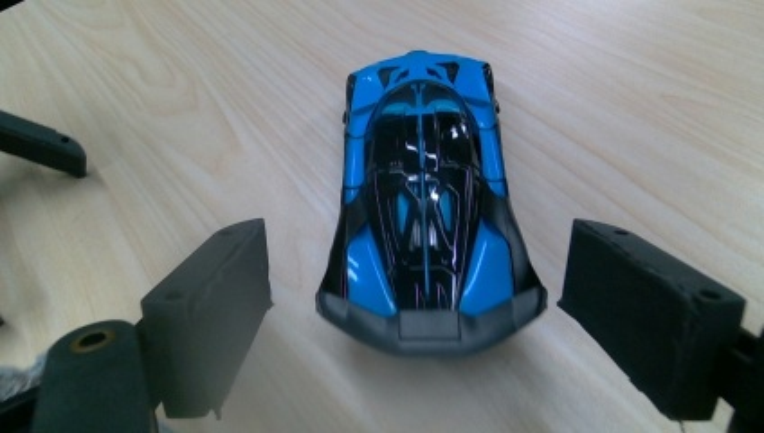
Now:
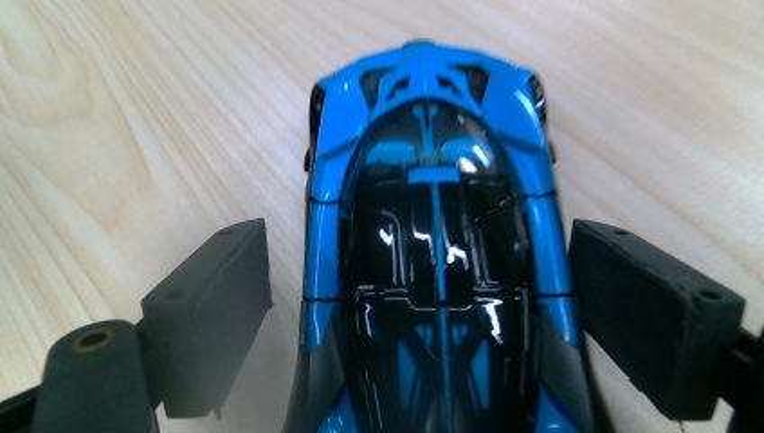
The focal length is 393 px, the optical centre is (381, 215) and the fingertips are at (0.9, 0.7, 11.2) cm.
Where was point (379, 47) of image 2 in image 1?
[391, 59]
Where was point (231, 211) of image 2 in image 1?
[293, 160]
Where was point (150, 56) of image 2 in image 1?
[236, 72]
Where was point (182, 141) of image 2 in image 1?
[259, 121]
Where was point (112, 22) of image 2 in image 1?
[209, 52]
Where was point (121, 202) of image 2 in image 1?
[219, 157]
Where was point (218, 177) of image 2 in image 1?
[284, 141]
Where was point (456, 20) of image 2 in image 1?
[444, 39]
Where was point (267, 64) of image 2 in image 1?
[315, 73]
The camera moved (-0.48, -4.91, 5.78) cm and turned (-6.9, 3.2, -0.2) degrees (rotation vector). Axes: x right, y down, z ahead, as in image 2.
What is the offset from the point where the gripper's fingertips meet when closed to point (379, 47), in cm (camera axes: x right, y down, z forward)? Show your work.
Match in image 1: (391, 59)
Lens distortion: small
Corrected for the turn = (391, 59) rotated by (6.9, -3.2, 0.2) degrees = (370, 1)
Shift in y = 1 - 47 = -46 px
Pixels from centre = 1 - 215 = -214 px
Depth = (focal length × move down - pixels from centre × move ahead) / shift = (393 × (-4.91) - (-214) × 5.78) / (-46) = (-1929.63 - (-1236.92)) / (-46) = -692.71 / (-46) = 15.1 cm
Right of the camera = (x - centre x) × depth / focal length = (379 - 381) × 15.1 / 393 = -0.1 cm
Down from the camera = (y - centre y) × depth / focal length = (47 - 215) × 15.1 / 393 = -6.5 cm
Offset = (right, down, depth) - fingertips = (-0.1, -6.5, 15.1) - (0.9, 0.7, 11.2) = (-1.0, -7.2, 3.9) cm
Between the fingers? no
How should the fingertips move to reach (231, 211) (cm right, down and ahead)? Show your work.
Match in image 1: (293, 160)
Lens distortion: small
Corrected for the turn = (293, 160) rotated by (6.9, -3.2, 0.2) degrees = (267, 109)
Shift in y = 109 - 211 = -102 px
Pixels from centre = 109 - 215 = -106 px
Depth = (focal length × move down - pixels from centre × move ahead) / shift = (393 × (-4.91) - (-106) × 5.78) / (-102) = (-1929.63 - (-612.68)) / (-102) = -1316.95 / (-102) = 12.9 cm
Right of the camera = (x - centre x) × depth / focal length = (231 - 381) × 12.9 / 393 = -4.9 cm
Down from the camera = (y - centre y) × depth / focal length = (211 - 215) × 12.9 / 393 = -0.1 cm
Offset = (right, down, depth) - fingertips = (-4.9, -0.1, 12.9) - (0.9, 0.7, 11.2) = (-5.8, -0.8, 1.7) cm
Between the fingers? no
